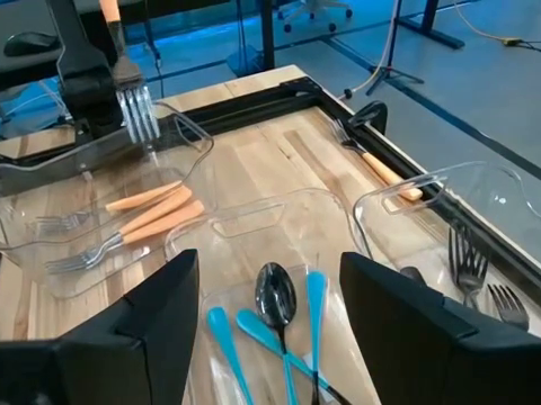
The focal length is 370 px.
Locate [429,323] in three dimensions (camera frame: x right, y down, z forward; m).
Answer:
(0.029, 0.022, 0.067)

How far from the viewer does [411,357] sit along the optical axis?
73 millimetres

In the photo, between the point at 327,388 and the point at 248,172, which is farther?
the point at 248,172

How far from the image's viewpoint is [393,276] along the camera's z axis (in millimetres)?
89

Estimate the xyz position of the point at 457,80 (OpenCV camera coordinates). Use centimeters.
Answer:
(124.0, -81.7, 250.9)

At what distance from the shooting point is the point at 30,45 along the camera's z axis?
31.04 inches

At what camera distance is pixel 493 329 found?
65 mm

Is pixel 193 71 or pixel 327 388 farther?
pixel 193 71

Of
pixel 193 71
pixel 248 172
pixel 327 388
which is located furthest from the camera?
pixel 193 71

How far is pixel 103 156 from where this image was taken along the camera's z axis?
1.787ft

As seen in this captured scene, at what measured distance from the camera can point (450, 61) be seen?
271.6 centimetres

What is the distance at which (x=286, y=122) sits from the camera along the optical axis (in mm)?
645

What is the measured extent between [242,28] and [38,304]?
3.292 metres

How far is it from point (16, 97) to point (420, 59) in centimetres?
276.6

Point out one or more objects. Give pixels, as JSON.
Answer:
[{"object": "orange fork", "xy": [127, 83]}]

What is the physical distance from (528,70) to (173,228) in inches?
115.13

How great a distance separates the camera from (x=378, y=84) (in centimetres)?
252.8

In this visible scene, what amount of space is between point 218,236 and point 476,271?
29.3 centimetres
